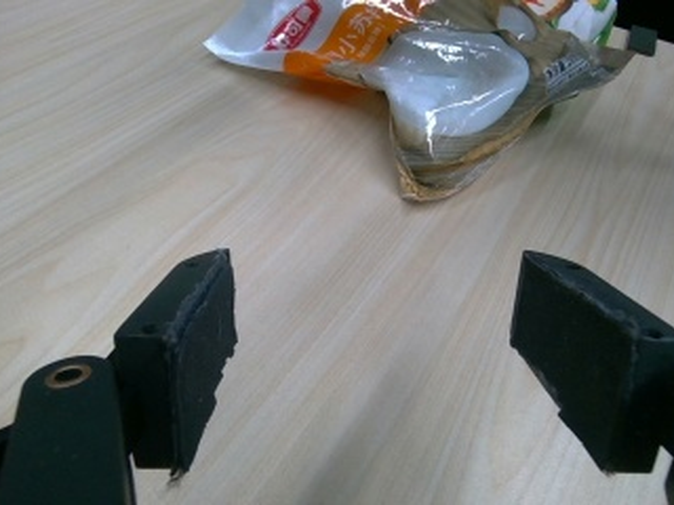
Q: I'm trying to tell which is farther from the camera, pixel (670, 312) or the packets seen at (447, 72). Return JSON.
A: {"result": "packets seen at (447, 72)"}
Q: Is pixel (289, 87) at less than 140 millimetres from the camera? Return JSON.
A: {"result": false}
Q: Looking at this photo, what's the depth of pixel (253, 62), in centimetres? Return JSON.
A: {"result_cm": 29.1}
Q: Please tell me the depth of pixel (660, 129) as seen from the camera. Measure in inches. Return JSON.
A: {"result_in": 11.3}
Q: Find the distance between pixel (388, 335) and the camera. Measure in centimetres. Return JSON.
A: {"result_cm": 18.3}
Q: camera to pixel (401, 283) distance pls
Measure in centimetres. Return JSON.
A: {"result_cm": 20.0}
